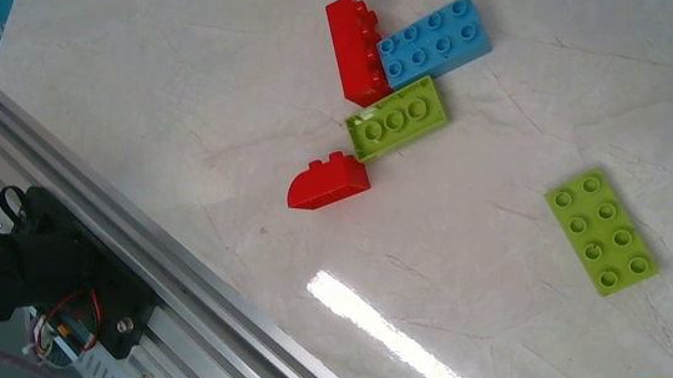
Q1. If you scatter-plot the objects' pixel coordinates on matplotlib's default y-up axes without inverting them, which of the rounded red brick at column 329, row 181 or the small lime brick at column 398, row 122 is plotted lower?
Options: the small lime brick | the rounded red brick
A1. the small lime brick

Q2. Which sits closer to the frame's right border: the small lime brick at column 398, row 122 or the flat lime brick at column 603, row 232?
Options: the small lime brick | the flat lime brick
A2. the flat lime brick

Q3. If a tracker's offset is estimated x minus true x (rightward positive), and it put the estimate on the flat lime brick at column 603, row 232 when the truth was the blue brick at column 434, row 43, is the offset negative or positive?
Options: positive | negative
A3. positive

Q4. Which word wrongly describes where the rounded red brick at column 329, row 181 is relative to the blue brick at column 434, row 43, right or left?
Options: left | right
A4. right

